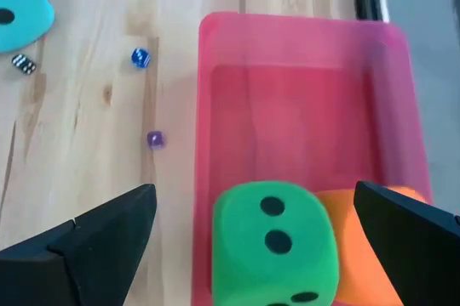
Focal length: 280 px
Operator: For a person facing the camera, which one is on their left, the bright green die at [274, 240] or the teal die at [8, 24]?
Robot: The bright green die
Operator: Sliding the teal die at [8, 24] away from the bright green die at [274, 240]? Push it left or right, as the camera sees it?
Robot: Left
